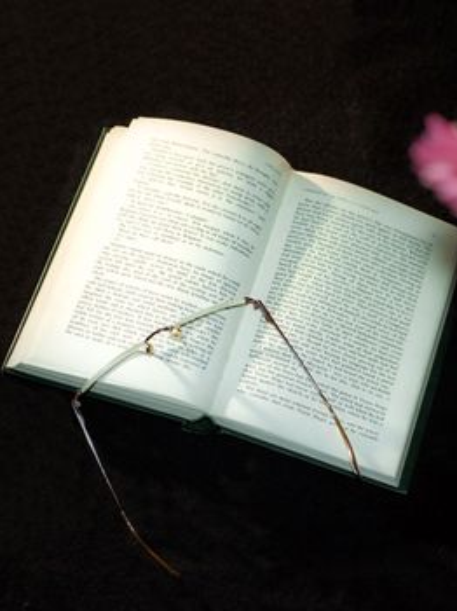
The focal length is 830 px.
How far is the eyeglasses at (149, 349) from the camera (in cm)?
74.5
